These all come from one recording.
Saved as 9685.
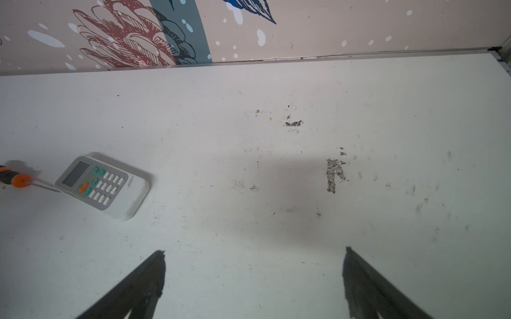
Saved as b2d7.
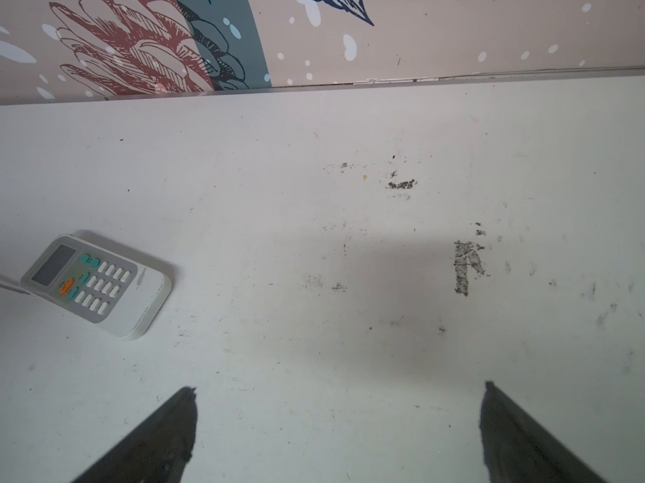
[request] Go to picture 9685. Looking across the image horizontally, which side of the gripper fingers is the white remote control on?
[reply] left
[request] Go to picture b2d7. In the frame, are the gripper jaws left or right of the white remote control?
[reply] right
